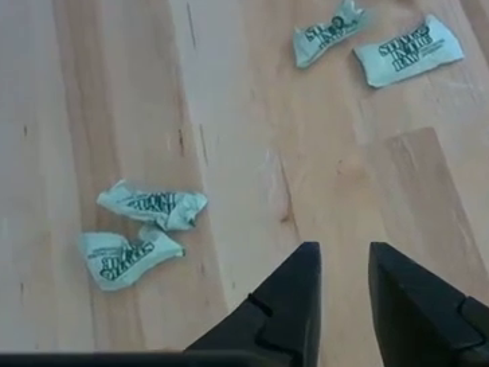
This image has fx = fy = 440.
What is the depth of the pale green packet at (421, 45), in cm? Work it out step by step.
Actual span ≈ 5.7 cm
Edge pixels: (365, 70), (452, 33)
Apparent span = sqrt((452 - 365)^2 + (70 - 33)^2) = 95 px
Depth = focal length * actual span / apparent span = 440 * 5.7 / 95 = 26.4 cm
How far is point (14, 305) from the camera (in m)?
0.229
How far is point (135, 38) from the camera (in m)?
0.274
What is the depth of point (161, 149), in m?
0.251
